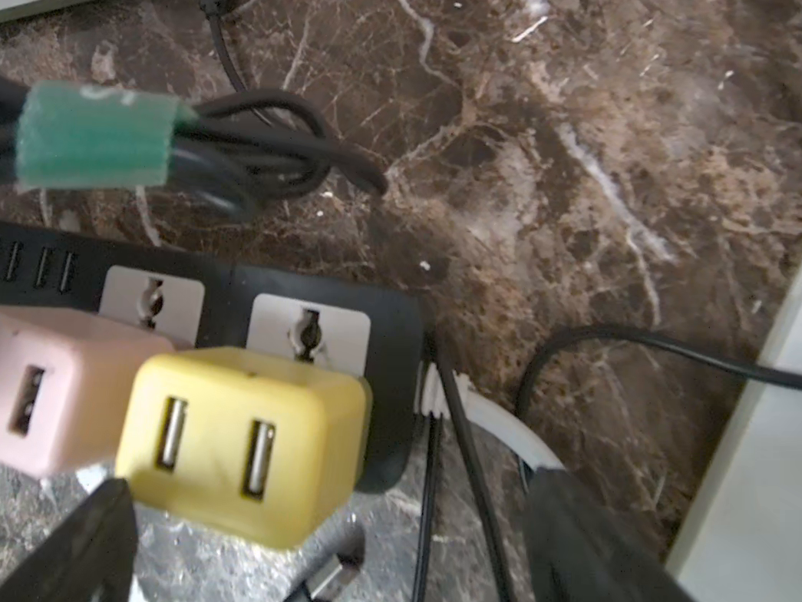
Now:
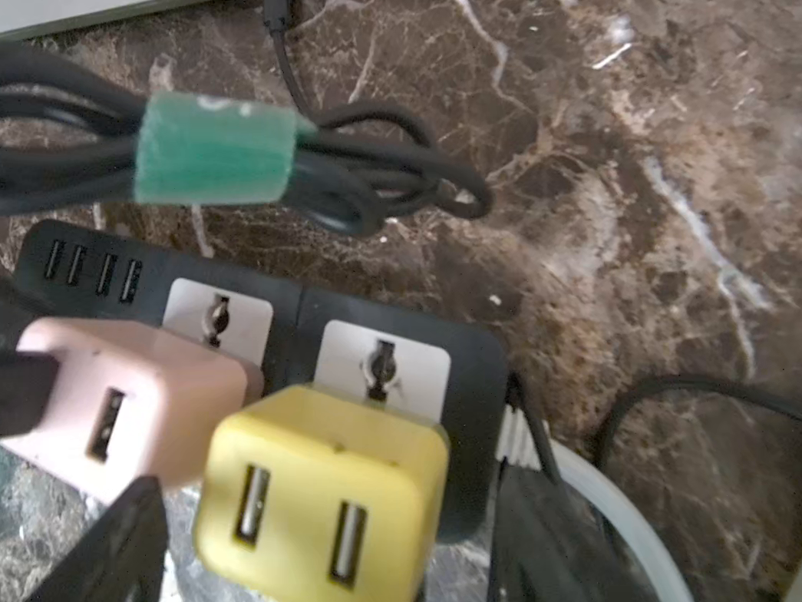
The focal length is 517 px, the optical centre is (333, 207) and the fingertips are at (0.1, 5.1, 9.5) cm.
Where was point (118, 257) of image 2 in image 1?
[54, 250]
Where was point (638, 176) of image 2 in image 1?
[554, 142]
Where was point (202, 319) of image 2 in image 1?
[137, 303]
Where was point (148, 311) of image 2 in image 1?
[84, 299]
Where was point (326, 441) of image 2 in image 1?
[239, 370]
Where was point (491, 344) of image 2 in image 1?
[409, 306]
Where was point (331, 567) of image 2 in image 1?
[244, 483]
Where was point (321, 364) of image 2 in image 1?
[251, 336]
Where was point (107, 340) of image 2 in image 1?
[27, 321]
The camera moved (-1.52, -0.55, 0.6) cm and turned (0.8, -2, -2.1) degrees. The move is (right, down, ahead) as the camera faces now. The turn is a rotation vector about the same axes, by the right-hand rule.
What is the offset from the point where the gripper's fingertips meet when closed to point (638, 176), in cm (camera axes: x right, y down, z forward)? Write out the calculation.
Same point in image 1: (554, 142)
Lens distortion: small
Corrected for the turn = (554, 142) rotated by (-0.8, 2, 2.1) degrees = (577, 157)
Disparity in x = 577 - 638 = -61 px
Pixels from centre = 577 - 333 = 244 px
Depth = (focal length × move right - pixels from centre × move ahead) / disparity = (517 × (-1.52) - 244 × 0.6) / (-61) = (-785.84 - 146.4) / (-61) = -932.24 / (-61) = 15.3 cm
Right of the camera = (x - centre x) × depth / focal length = (638 - 333) × 15.3 / 517 = 9.0 cm
Down from the camera = (y - centre y) × depth / focal length = (176 - 207) × 15.3 / 517 = -0.9 cm
From the fingertips = (right, down, depth) - fingertips = (9.0, -0.9, 15.3) - (0.1, 5.1, 9.5) = (8.9, -6.0, 5.8) cm
Between the fingers? no
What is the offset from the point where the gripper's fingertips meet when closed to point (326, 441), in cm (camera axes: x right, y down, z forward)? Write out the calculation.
Same point in image 1: (239, 370)
Lens distortion: small
Corrected for the turn = (239, 370) rotated by (-0.8, 2, 2.1) degrees = (251, 374)
Disparity in x = 251 - 326 = -75 px
Pixels from centre = 251 - 333 = -82 px
Depth = (focal length × move right - pixels from centre × move ahead) / disparity = (517 × (-1.52) - (-82) × 0.6) / (-75) = (-785.84 - (-49.2)) / (-75) = -736.64 / (-75) = 9.8 cm
Right of the camera ≈ -0.1 cm
Down from the camera ≈ 4.2 cm
From the fingertips = (right, down, depth) - fingertips = (-0.1, 4.2, 9.8) - (0.1, 5.1, 9.5) = (-0.2, -0.9, 0.3) cm
Between the fingers? maybe
